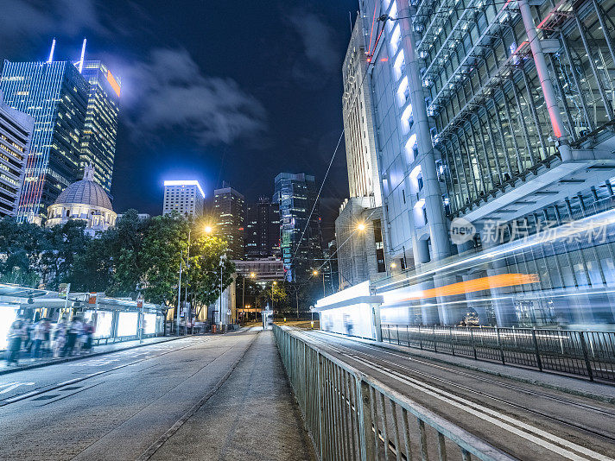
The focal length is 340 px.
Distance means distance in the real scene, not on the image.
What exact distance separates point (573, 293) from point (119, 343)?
95.8ft

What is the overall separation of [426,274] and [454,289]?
2949 millimetres

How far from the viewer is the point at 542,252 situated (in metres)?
24.6

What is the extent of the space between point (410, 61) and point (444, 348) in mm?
30725

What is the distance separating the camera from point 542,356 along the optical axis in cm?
1143

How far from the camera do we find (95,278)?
148 feet

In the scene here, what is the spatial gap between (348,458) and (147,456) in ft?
9.08

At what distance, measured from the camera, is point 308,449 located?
15.0 feet

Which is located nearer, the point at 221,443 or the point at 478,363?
the point at 221,443

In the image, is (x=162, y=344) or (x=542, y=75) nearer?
(x=542, y=75)

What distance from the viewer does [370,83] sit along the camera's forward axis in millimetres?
54466

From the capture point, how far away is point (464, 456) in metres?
1.25

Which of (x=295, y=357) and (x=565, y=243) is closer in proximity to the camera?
(x=295, y=357)

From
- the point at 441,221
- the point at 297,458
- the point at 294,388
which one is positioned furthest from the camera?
the point at 441,221

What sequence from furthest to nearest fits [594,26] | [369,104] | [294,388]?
[369,104]
[594,26]
[294,388]

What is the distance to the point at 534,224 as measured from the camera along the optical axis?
2752cm

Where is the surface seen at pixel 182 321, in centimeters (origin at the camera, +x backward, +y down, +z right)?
(-4113, 1105, -1517)

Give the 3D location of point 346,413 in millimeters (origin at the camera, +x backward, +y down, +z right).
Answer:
(-3070, 1634, 346)

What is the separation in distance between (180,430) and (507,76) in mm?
28338

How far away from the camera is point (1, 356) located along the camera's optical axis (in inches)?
633

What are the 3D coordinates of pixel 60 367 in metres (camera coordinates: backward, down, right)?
(-13.77, 5.62, -10.14)

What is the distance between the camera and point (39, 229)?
4685 cm

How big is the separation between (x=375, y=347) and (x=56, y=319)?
19.0 m
